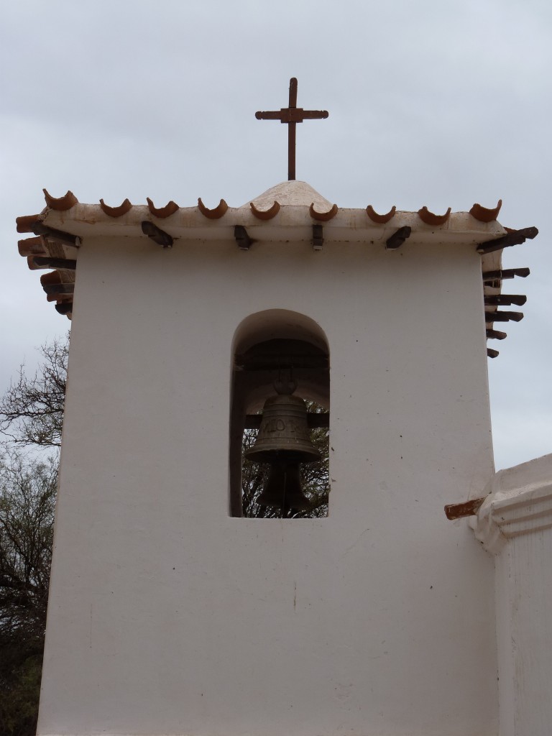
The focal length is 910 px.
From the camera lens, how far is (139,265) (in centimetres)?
492

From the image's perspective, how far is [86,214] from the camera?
474cm

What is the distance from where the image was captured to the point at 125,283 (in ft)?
16.0

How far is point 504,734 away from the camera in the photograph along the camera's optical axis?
3869 mm

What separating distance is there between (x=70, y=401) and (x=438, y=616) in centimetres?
210

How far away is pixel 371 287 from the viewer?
484 cm

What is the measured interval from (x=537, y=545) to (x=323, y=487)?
9268mm

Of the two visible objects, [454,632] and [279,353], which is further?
[279,353]

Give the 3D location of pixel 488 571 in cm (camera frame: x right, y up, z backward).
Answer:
(99, -95, -427)

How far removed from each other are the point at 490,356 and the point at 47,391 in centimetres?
914

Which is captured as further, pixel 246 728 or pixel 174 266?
pixel 174 266

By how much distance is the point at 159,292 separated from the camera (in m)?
4.86

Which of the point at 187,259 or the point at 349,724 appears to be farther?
the point at 187,259

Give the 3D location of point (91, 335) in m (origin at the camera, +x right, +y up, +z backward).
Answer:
(-0.97, 0.17, -4.79)

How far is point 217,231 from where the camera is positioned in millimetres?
4809

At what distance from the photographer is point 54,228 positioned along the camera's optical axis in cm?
483

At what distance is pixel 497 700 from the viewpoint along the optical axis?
4.07m

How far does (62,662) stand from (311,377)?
239 centimetres

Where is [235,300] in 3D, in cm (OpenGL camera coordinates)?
(-22, 36, -484)

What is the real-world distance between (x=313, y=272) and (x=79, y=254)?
127 centimetres

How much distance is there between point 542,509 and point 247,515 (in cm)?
879
